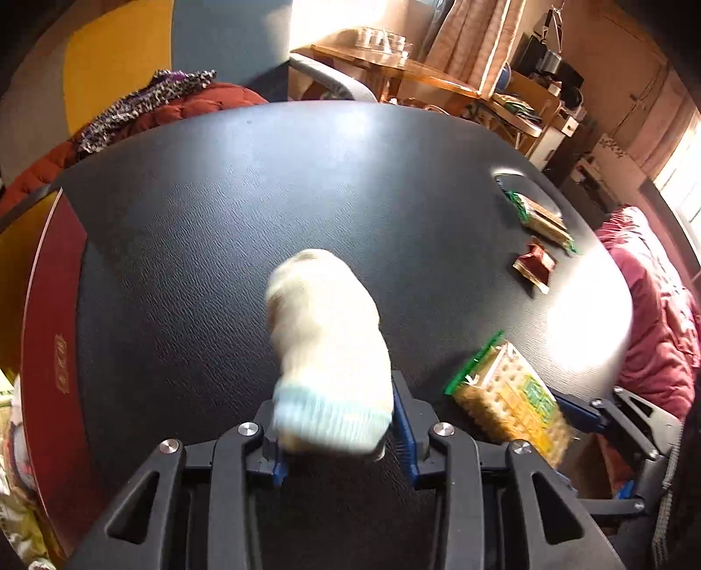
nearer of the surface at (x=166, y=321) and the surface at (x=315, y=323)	the surface at (x=315, y=323)
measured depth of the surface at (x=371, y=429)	0.078 m
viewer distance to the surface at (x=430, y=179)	0.258 m
